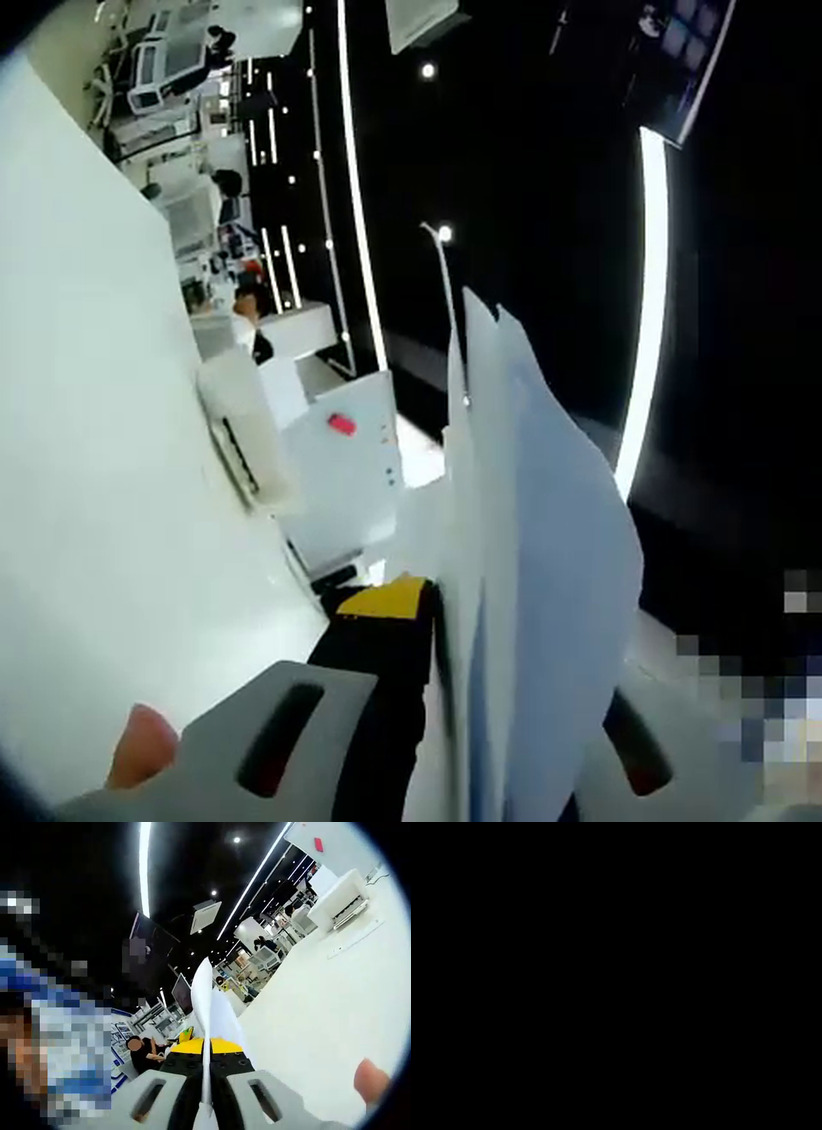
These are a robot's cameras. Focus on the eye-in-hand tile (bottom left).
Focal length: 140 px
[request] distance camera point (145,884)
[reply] 139.4 centimeters
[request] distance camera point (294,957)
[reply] 70.1 centimeters
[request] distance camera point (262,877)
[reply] 363.8 centimeters
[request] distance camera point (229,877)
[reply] 285.7 centimeters
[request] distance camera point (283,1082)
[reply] 14.1 centimeters
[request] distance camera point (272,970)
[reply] 330.6 centimeters
